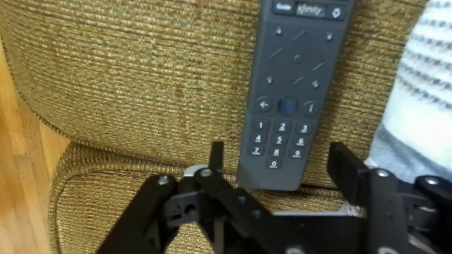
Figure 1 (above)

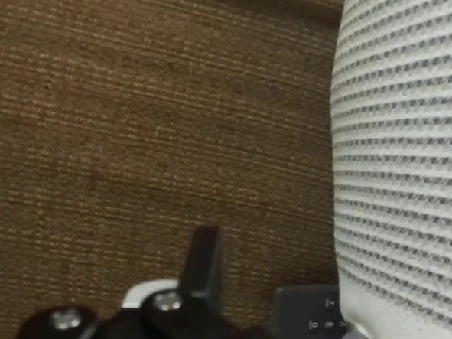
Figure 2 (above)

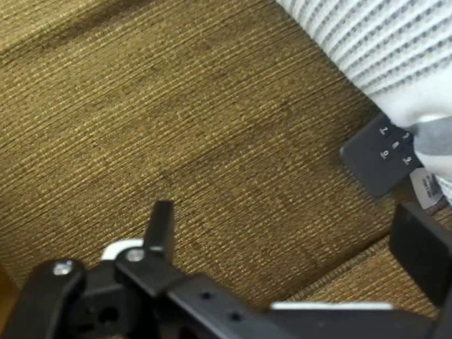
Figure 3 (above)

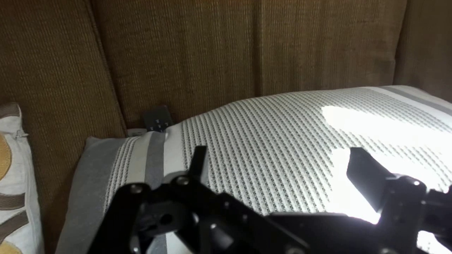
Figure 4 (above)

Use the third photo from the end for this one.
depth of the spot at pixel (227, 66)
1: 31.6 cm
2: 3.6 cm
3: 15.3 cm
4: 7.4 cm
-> 1
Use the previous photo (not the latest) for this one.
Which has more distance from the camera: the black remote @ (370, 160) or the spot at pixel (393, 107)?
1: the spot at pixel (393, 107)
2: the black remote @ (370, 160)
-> 2
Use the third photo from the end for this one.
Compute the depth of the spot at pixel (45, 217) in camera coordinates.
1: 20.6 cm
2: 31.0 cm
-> 2
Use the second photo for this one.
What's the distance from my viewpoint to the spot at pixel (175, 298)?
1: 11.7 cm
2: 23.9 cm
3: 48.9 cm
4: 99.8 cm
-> 1
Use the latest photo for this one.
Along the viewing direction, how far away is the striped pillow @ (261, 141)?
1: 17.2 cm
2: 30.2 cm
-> 2
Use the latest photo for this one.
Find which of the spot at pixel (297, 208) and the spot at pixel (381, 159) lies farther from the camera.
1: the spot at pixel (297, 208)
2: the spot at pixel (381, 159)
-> 2
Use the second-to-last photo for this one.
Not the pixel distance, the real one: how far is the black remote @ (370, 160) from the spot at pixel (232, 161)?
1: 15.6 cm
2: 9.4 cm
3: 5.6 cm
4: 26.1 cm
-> 2
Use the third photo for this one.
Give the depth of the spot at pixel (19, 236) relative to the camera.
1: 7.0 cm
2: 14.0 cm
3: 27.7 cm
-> 3
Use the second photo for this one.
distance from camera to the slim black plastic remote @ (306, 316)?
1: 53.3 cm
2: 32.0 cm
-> 2
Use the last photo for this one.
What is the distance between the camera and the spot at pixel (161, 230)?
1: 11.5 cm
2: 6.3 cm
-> 1
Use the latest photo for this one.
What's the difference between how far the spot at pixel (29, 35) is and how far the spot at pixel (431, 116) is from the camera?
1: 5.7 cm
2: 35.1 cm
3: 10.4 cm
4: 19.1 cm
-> 1
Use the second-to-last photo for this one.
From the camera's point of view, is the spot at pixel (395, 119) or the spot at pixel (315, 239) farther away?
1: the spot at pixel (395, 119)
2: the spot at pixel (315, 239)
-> 2
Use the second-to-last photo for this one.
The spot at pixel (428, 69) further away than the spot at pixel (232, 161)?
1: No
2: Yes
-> 1
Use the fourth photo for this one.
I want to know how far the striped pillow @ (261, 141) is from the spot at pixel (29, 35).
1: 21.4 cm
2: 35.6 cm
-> 2
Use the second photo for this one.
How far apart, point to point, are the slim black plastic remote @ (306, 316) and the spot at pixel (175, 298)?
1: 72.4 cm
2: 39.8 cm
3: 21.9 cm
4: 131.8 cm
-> 3
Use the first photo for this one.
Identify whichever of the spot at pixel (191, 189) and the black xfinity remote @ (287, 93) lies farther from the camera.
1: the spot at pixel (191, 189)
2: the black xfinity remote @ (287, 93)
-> 2
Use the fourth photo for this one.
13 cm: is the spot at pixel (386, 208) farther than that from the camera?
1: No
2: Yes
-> 1
